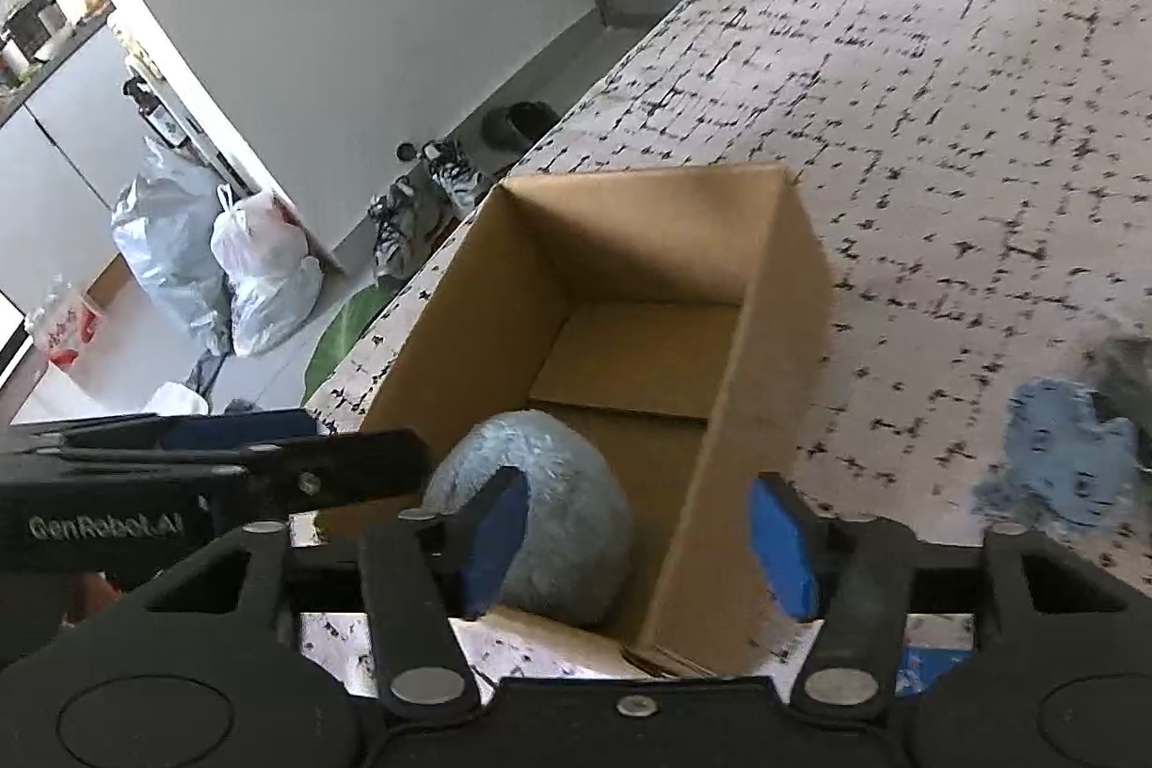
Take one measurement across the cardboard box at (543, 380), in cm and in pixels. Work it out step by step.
True size ≈ 18.0 cm
Edges: (401, 350), (796, 435)
Apparent size = √((796 − 401)² + (435 − 350)²) = 404 px
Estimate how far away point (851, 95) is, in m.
0.455
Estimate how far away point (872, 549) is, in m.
0.084
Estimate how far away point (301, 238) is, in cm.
134.5
